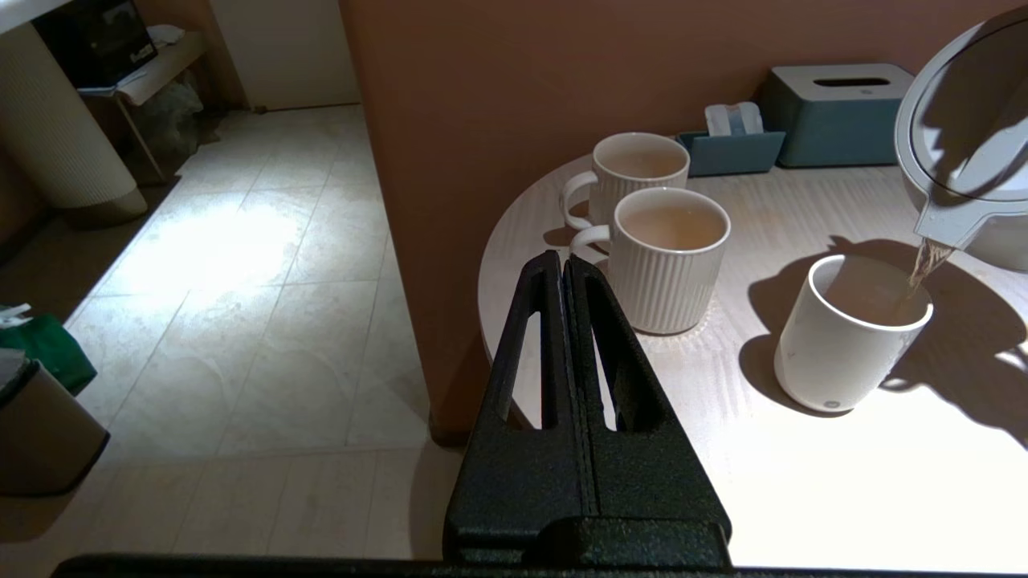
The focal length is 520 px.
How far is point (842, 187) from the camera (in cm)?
62.1
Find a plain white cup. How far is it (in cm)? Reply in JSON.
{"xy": [846, 334], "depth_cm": 33.2}
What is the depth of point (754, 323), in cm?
46.5
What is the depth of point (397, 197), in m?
0.772
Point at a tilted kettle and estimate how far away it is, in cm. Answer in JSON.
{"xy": [964, 145], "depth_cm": 32.2}
